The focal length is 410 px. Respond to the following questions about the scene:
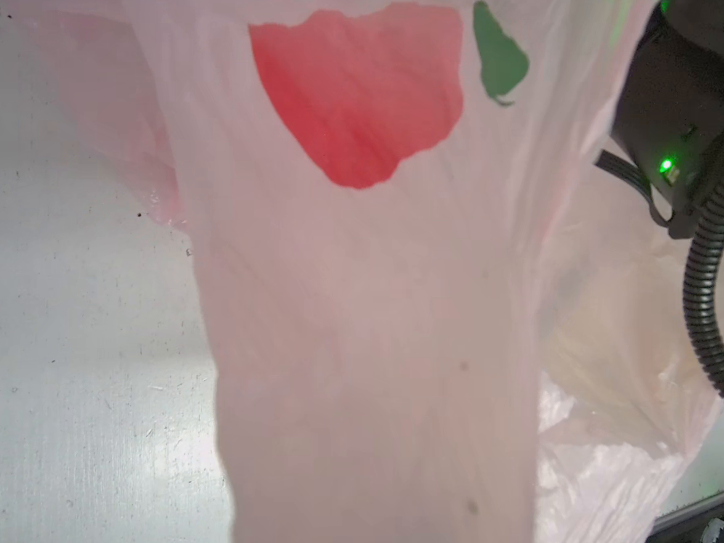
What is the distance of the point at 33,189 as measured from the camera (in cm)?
19.1

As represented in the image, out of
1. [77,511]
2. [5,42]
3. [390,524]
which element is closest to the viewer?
[390,524]

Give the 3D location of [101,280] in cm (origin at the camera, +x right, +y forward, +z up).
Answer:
(-12.8, 20.7, -0.4)

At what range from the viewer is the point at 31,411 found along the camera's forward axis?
0.202m

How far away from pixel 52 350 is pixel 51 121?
10.0cm

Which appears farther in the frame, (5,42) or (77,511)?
(77,511)

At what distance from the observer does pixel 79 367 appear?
8.18 inches

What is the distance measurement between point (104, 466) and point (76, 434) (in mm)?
21

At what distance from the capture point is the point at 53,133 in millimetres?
191

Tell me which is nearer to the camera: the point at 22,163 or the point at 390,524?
the point at 390,524

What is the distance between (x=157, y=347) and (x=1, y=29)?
5.89 inches

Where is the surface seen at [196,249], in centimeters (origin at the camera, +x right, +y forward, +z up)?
(-8.5, 21.5, 1.1)

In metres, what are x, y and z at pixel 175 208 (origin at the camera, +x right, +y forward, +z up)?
(-0.096, 0.216, 0.031)

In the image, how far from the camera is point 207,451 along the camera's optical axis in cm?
23.9

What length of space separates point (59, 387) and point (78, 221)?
0.075 m

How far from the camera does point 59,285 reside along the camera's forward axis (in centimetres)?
20.0

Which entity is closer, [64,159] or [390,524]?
[390,524]

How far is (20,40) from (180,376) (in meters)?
0.163

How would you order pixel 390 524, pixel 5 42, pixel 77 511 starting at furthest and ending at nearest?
1. pixel 77 511
2. pixel 5 42
3. pixel 390 524

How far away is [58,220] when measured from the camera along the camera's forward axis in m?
0.196

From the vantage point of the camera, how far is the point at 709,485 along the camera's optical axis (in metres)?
0.443

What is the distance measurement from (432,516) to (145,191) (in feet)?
0.774

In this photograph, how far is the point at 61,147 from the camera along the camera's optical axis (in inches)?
7.59
